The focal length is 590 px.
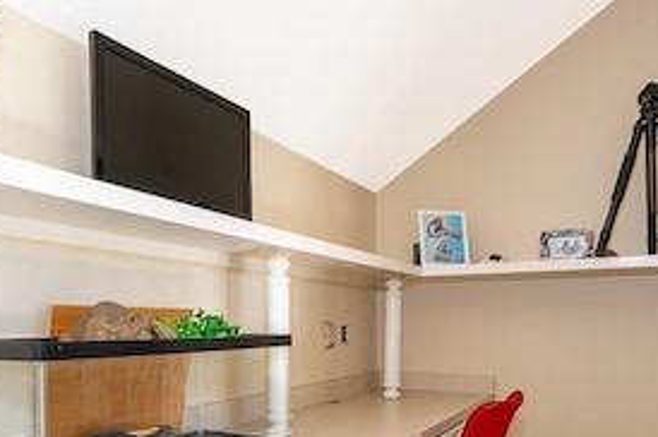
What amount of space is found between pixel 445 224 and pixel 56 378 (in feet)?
6.86

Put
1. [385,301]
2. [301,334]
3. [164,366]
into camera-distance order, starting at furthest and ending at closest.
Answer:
[385,301] → [301,334] → [164,366]

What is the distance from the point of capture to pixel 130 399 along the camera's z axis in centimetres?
124

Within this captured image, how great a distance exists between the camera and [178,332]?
4.35 ft

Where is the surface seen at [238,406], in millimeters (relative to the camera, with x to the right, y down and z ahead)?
(-278, 592, 1744)

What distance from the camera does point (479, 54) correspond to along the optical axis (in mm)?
2690

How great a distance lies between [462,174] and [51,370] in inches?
92.7

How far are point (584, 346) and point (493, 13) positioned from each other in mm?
1486

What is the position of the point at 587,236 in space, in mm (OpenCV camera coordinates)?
(1129, 103, 2597)

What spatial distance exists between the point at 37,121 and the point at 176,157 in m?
0.32

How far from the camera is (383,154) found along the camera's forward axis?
2916 millimetres

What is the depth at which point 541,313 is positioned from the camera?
2.75 meters

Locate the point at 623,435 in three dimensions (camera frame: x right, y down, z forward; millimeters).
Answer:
(1315, 982, 2498)

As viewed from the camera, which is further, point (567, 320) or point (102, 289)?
point (567, 320)

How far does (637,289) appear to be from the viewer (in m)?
2.58

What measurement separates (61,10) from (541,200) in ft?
7.03

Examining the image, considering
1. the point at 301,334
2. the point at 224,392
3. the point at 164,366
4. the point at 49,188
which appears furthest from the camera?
the point at 301,334

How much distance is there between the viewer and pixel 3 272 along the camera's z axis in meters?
1.26

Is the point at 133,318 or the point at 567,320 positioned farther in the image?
the point at 567,320

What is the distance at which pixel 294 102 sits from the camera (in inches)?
87.0

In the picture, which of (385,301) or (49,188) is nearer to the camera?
(49,188)

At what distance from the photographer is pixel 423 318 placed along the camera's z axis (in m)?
3.02

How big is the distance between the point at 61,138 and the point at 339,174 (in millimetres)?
1500
